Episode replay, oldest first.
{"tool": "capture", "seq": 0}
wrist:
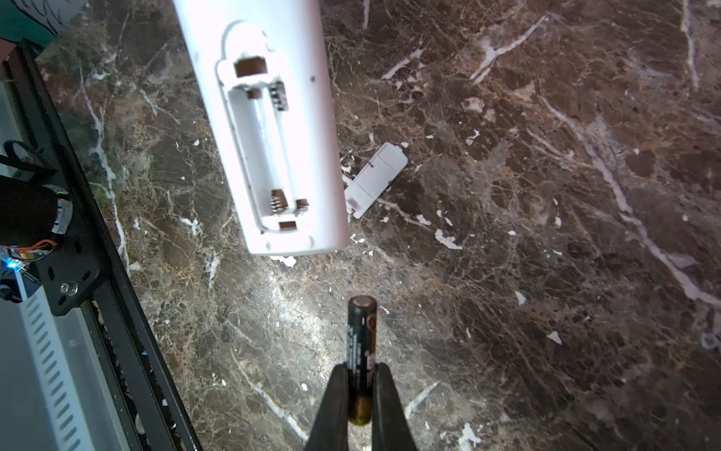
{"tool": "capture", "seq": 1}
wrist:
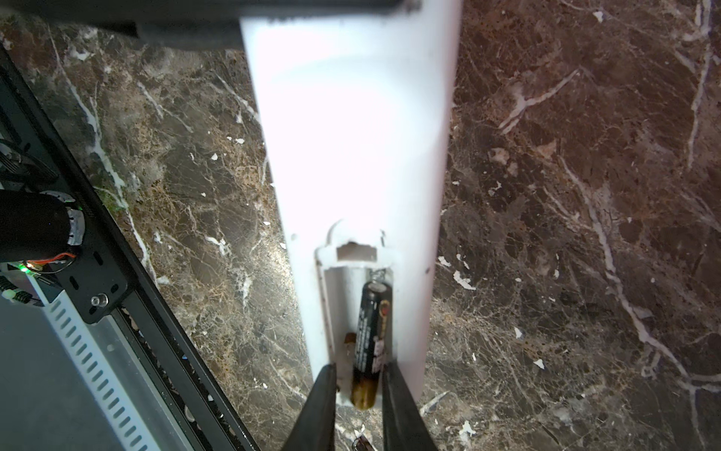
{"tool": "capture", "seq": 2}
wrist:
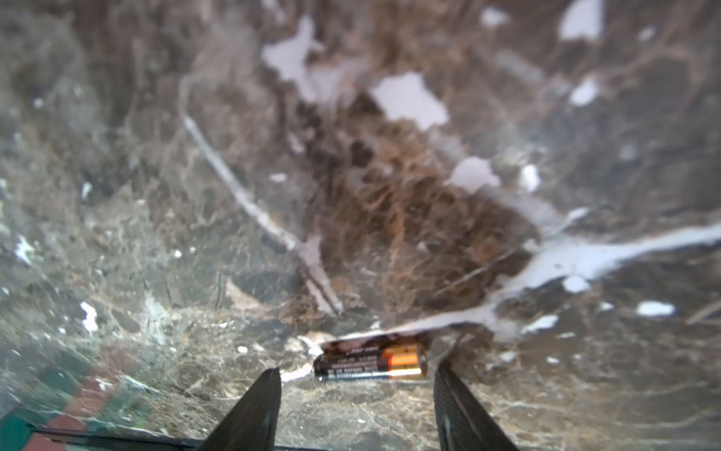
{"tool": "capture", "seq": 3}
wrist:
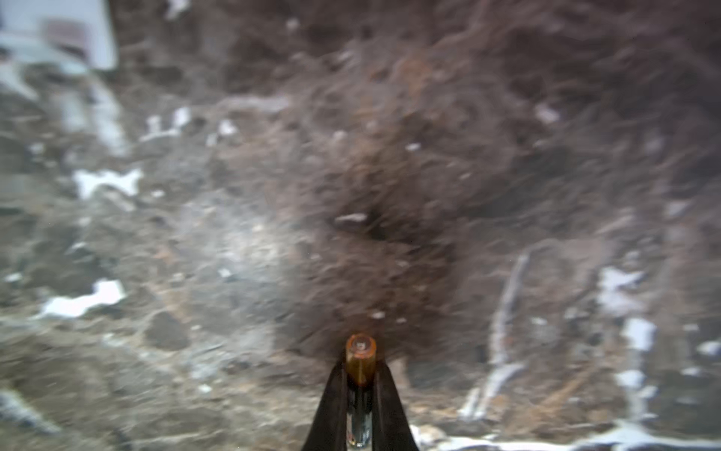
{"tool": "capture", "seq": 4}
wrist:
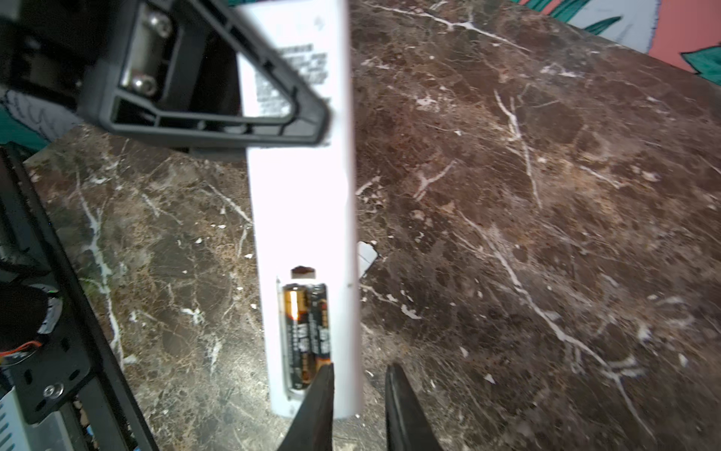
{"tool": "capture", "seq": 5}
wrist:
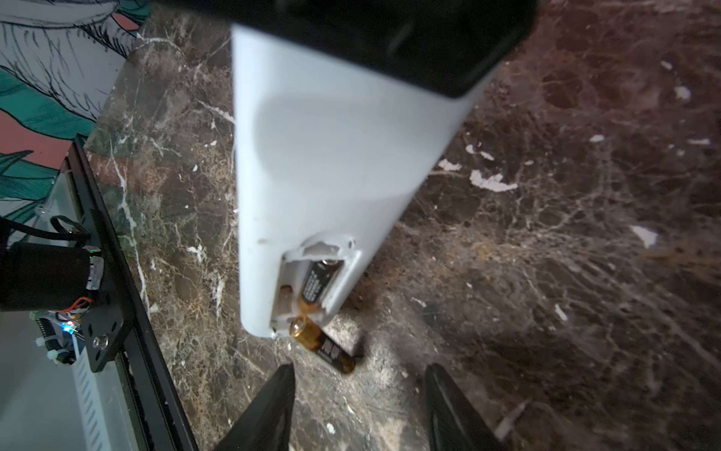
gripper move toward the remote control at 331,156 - left by 0.2 in; up by 3.0 in; back by 0.2 in
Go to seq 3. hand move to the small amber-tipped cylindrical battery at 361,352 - right by 0.1 in; up by 0.6 in; back by 0.1 in
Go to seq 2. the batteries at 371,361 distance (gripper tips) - 0.5 in
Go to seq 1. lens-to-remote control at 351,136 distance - 2.5 in
